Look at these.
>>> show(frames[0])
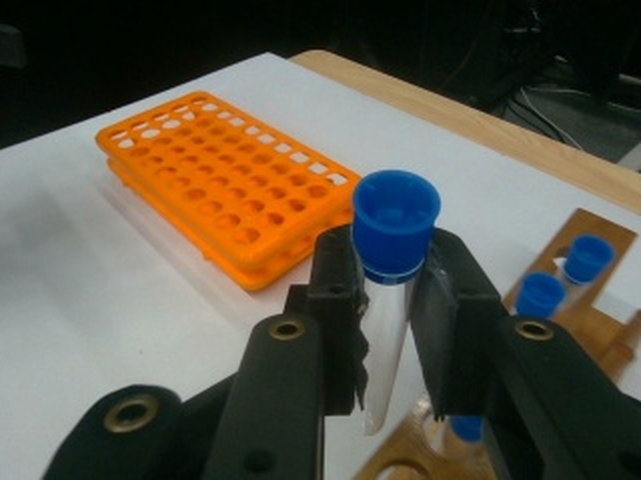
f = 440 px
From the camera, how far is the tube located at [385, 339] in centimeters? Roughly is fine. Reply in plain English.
9 cm, roughly.

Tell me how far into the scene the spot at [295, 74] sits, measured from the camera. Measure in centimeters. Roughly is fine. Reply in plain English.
The camera is 60 cm from the spot at [295, 74].

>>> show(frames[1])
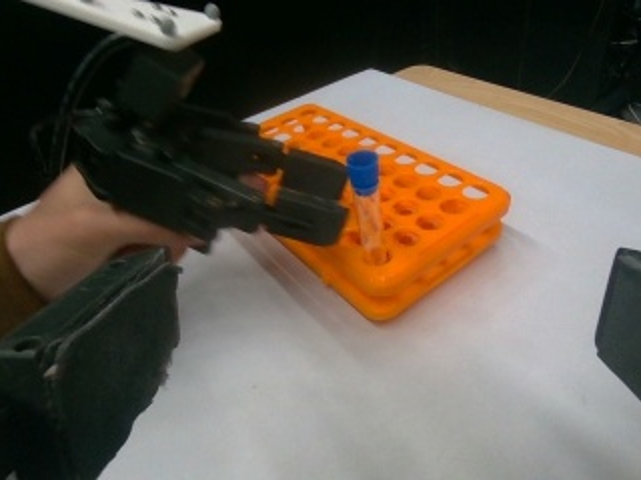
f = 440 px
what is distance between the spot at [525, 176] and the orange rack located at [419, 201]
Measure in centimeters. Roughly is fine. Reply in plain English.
I get 14 cm.

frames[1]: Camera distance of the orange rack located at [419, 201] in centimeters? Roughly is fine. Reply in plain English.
Looks like 29 cm.

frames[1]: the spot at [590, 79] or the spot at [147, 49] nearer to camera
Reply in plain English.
It looks like the spot at [147, 49] is nearer.

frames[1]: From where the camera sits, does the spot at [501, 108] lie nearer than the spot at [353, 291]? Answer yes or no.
No.

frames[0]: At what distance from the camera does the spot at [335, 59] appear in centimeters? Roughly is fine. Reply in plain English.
68 cm.

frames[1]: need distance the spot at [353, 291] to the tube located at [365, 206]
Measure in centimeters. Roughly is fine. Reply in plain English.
Somewhere around 7 cm.

